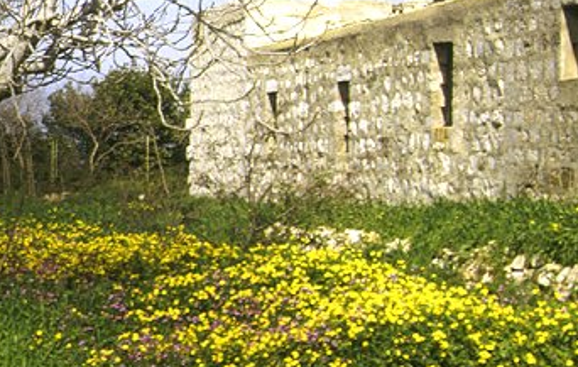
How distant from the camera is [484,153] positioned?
14.6 metres

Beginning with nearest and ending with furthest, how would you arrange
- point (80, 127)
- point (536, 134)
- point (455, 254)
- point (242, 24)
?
point (455, 254) < point (536, 134) < point (242, 24) < point (80, 127)

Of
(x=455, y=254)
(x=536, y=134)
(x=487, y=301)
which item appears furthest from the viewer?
(x=536, y=134)

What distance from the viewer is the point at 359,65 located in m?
17.6

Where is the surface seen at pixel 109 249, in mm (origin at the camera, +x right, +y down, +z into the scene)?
(-1631, 596, 11806)

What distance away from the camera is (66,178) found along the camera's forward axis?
25244mm

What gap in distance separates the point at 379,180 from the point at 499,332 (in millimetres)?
9367

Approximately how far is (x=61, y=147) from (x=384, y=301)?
18546 mm

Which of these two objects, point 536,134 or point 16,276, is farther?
point 536,134

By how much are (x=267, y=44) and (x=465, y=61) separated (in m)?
5.23

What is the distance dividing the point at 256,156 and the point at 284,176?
55 cm

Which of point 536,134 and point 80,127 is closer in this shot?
point 536,134

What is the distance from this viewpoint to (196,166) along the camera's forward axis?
2333 cm

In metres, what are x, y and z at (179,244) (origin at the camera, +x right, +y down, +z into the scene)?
(-1.01, 0.56, 12.06)

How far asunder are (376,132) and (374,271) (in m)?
7.50

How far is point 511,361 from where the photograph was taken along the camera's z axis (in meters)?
7.54

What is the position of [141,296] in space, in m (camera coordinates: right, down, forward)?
(-1.11, 0.85, 9.77)

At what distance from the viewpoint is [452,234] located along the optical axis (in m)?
12.0

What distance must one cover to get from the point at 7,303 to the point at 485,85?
6763 mm

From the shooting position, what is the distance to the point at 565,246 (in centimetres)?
1053

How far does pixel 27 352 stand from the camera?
8.68 m

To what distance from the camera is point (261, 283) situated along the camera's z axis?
390 inches
